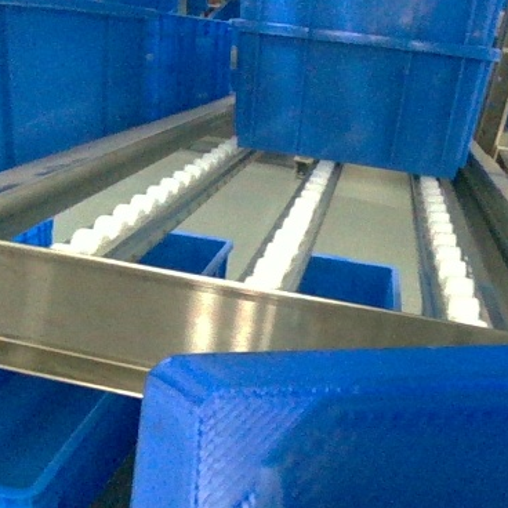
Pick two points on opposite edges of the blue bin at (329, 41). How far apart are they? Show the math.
Real span ≈ 32.8 cm
Opposite edges: (238, 31), (495, 59)
Span in pixels = sqrt((495 - 238)^2 + (59 - 31)^2) = 259 px
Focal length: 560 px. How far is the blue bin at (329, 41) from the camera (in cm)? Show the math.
Distance from the camera = focal length * real span / span in pixels = 560 * 32.8 / 259 = 70.9 cm
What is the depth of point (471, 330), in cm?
32.2
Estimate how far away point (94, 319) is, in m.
0.364
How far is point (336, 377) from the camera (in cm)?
7.3
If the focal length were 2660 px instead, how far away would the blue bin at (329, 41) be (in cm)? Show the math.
Distance from the camera = focal length * real span / span in pixels = 2660 * 32.8 / 259 = 336.9 cm
